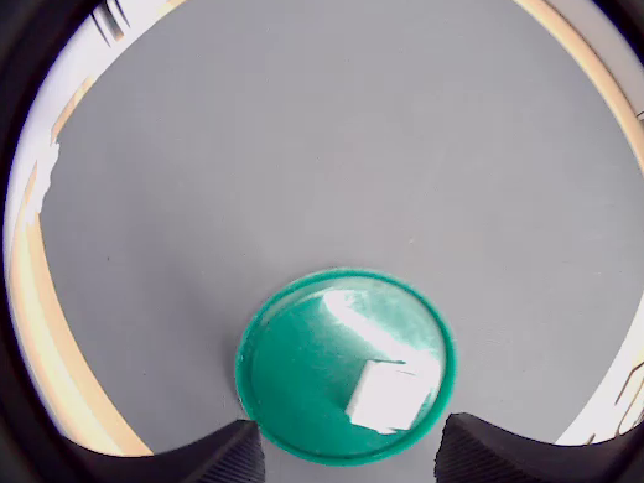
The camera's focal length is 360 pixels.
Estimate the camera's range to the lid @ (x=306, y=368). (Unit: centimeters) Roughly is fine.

About 13 cm from the camera.

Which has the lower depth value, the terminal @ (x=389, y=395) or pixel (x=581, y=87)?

It looks like the terminal @ (x=389, y=395) is nearer.

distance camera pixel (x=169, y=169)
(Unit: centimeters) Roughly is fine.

Roughly 14 cm from the viewpoint.

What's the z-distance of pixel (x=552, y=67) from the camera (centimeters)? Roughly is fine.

14 cm.

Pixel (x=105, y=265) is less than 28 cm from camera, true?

yes

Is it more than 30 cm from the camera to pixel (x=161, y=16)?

no

